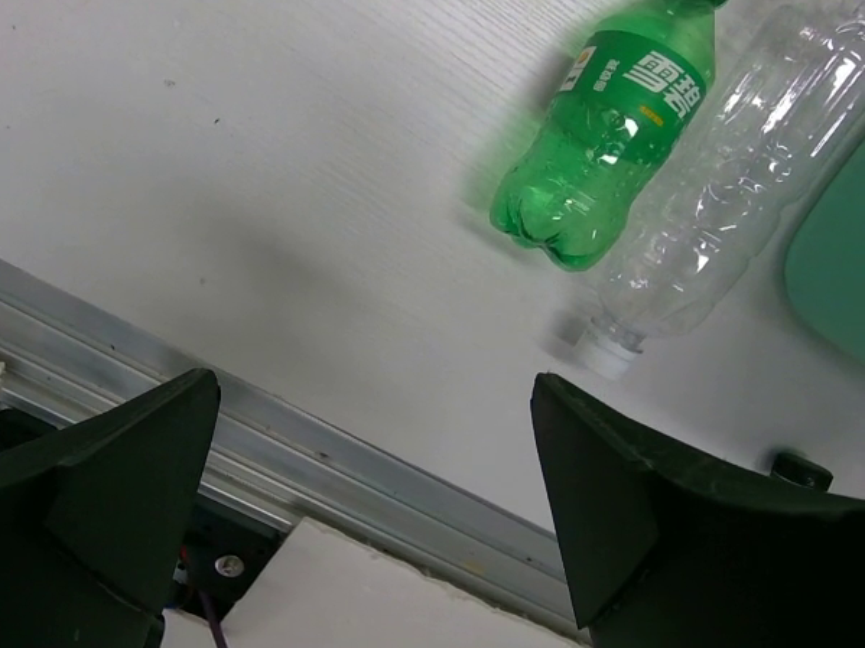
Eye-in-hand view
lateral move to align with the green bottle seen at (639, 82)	right 0.11 m
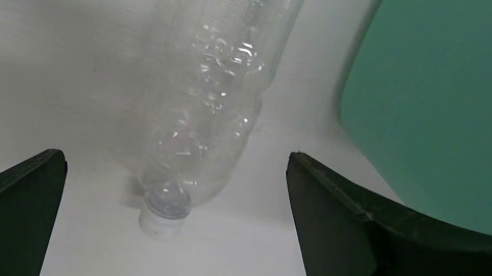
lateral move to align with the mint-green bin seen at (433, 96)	right 0.13 m
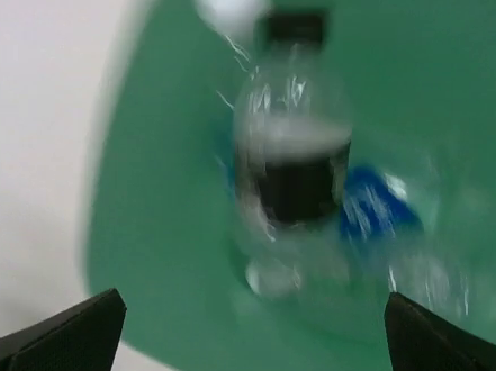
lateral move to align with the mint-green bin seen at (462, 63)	right 0.10 m
